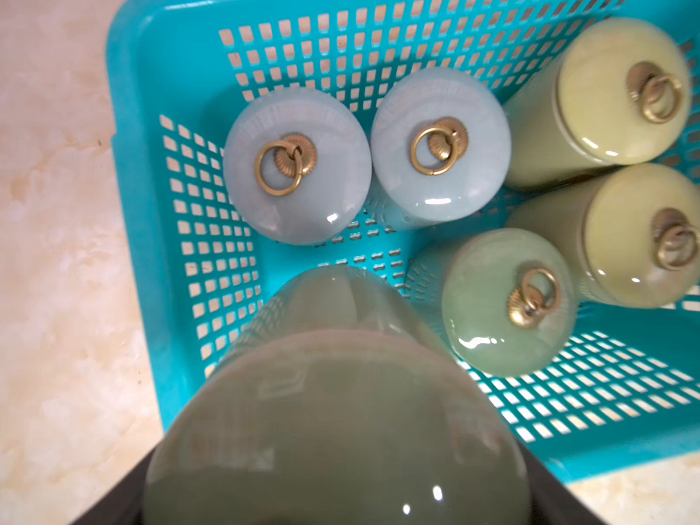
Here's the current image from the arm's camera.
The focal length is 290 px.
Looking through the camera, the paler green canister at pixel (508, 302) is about 0.163 metres away.
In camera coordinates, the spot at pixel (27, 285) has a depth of 0.222 metres.
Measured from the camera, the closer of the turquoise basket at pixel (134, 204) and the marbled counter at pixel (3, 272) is the turquoise basket.
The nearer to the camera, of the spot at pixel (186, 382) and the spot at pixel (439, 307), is the spot at pixel (186, 382).
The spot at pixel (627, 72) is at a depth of 0.170 metres.
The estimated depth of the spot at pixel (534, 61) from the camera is 0.222 metres.
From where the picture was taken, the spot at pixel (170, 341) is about 0.136 metres away.
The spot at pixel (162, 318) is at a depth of 0.136 metres.
